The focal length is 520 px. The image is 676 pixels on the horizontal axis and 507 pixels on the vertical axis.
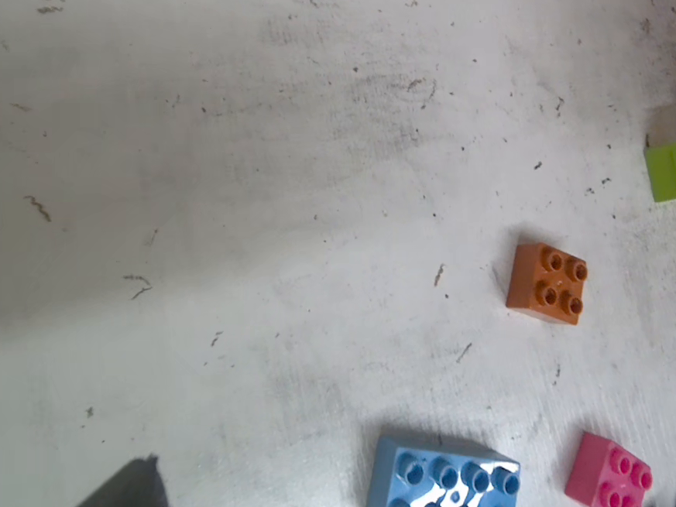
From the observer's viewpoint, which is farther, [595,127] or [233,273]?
[595,127]

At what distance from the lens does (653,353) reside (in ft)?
0.943

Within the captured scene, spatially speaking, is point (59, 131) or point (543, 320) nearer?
point (59, 131)

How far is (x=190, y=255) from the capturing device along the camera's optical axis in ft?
0.710

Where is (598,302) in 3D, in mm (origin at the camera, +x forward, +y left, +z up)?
(277, -148, -26)

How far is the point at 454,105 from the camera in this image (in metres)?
0.256

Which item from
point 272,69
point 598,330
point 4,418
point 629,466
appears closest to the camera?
point 4,418

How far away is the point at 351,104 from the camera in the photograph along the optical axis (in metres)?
0.239

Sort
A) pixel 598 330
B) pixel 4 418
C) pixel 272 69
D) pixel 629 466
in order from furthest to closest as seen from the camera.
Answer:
pixel 598 330 > pixel 629 466 > pixel 272 69 > pixel 4 418

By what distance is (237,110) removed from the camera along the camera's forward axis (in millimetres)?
224

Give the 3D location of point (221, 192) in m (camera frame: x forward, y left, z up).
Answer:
(0.221, 0.046, 0.025)

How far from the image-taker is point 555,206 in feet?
0.891

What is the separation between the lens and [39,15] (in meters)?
0.205

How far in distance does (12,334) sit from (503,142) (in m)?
0.223

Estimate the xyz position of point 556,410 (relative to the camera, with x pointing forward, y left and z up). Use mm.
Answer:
(264, -115, -76)

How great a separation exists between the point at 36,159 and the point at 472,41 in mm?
202

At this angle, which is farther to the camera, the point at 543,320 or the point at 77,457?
the point at 543,320

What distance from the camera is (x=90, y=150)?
208 millimetres

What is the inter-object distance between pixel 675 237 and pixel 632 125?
0.072 metres

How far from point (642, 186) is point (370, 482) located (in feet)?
0.733

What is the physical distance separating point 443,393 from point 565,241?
0.105 meters

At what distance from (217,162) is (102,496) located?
14.7cm

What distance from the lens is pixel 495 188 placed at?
26.0 cm
